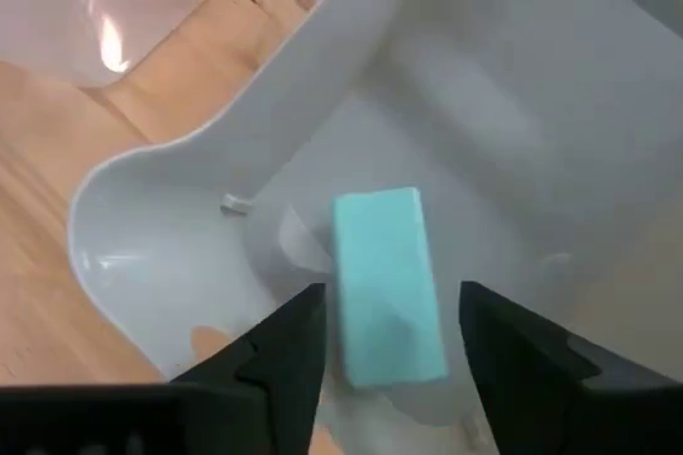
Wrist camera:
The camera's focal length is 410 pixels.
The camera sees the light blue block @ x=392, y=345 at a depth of 5.3 in.
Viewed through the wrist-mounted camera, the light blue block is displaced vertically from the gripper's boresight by 1.1 in down.
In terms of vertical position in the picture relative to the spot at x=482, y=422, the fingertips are further up.
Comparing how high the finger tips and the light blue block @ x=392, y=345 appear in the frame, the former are higher.
